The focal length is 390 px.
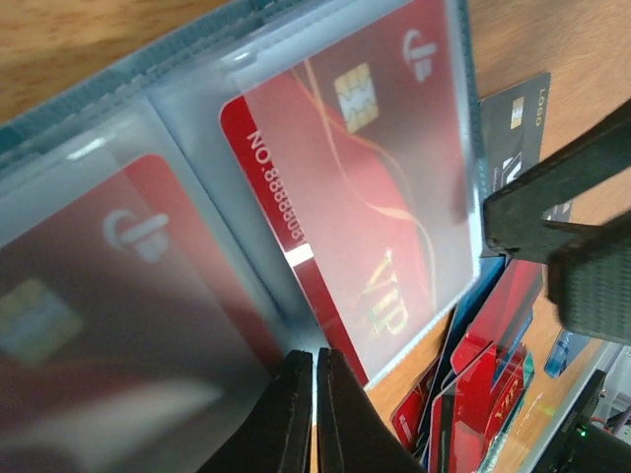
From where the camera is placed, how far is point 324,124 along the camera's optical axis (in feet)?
0.227

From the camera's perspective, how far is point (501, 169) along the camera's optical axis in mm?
151

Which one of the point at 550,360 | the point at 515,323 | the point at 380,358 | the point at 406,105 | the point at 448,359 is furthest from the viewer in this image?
the point at 550,360

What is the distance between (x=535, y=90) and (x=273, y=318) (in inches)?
5.53

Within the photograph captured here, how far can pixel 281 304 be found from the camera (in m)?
0.081

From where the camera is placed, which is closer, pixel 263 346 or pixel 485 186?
pixel 263 346

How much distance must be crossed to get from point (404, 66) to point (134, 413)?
85 mm

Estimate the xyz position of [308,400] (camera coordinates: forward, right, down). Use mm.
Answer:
(72, -1, 31)

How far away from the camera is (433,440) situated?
6.62 inches

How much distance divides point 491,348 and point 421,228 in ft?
0.398

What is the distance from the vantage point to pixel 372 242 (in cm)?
8.8

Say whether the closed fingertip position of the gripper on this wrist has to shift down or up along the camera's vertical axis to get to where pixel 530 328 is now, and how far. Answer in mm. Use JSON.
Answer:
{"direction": "down", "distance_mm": 27}

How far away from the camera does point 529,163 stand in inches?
6.60

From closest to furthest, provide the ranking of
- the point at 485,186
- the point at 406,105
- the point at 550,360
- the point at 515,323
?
1. the point at 406,105
2. the point at 485,186
3. the point at 515,323
4. the point at 550,360

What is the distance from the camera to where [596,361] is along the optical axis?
1.519 ft

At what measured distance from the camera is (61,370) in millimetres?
61

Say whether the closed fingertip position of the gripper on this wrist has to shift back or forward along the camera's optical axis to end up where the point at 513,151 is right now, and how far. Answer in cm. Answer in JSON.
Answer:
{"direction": "forward", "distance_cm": 5.8}

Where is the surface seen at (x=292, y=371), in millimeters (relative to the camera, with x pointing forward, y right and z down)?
(79, -4, 28)

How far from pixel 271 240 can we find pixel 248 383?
0.114ft

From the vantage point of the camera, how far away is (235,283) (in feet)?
0.247

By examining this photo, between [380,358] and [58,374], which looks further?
[380,358]

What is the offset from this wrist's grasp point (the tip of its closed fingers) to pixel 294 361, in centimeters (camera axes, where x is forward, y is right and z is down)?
(-1.2, -0.5, -0.6)

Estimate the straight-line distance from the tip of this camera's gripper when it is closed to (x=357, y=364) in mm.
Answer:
13

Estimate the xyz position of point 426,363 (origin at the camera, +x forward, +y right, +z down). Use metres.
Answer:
(0.162, 0.048, 0.055)

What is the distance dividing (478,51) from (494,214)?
5.7cm

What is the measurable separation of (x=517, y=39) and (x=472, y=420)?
0.174m

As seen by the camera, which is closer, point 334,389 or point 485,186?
point 334,389
